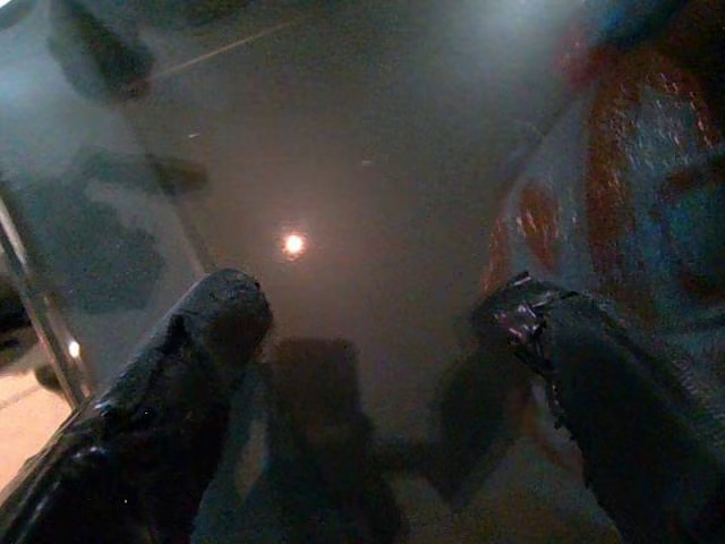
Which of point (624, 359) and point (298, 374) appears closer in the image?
point (624, 359)

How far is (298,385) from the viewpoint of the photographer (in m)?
0.123

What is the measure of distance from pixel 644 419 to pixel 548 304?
0.090ft

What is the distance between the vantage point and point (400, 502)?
0.124m

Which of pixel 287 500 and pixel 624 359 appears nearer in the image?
pixel 624 359

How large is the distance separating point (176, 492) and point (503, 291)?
72 millimetres

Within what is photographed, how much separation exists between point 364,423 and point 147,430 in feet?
0.252

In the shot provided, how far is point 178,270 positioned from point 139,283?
0.039 feet

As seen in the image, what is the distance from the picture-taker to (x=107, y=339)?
129mm

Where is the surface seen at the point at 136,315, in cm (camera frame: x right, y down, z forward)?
(-6.4, 1.4, 13.1)

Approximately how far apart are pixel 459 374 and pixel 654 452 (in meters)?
0.066

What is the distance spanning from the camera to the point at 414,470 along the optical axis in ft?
0.422

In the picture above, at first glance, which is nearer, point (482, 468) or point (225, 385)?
point (225, 385)

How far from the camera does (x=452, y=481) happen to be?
0.407 ft

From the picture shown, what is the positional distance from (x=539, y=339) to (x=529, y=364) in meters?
0.011

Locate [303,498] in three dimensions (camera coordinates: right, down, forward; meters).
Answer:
(-0.014, 0.058, 0.115)

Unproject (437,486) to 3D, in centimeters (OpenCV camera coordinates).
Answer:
(2.1, 6.0, 12.4)

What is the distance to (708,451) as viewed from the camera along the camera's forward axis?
5.7 cm

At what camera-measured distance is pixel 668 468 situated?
6.2cm

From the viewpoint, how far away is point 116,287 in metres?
0.139

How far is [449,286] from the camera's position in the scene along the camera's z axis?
0.417ft

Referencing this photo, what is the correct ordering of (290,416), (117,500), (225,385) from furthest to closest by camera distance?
(290,416) → (225,385) → (117,500)

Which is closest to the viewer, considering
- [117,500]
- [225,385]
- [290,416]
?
[117,500]
